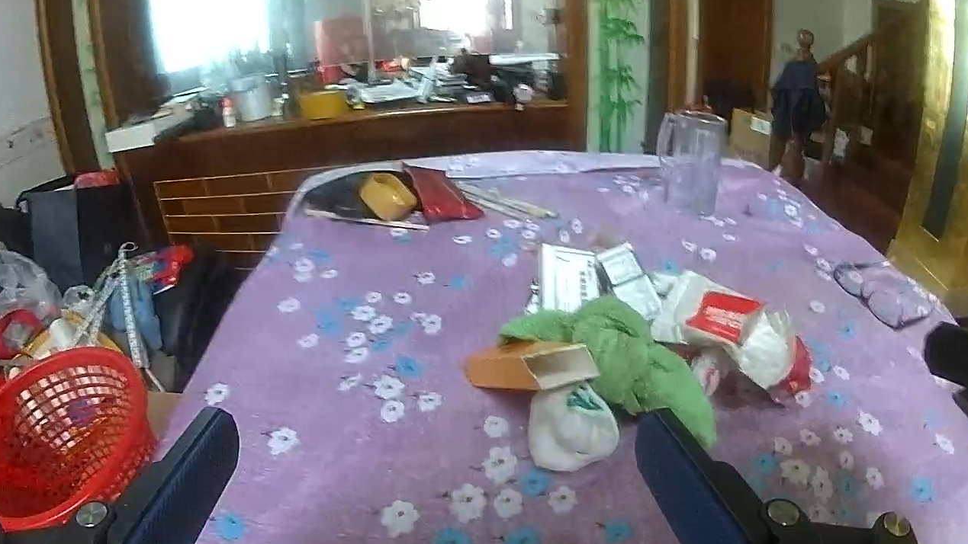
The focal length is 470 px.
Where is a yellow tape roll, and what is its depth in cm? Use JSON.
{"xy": [389, 197], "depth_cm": 62.5}
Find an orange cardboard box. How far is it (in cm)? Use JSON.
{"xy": [519, 369], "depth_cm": 29.3}
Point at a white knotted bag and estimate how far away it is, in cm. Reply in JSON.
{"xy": [572, 430], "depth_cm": 27.0}
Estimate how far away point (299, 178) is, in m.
1.033
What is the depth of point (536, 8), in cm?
102.5
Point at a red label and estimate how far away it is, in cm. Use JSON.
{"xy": [725, 315], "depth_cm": 30.8}
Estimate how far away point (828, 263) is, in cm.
47.8
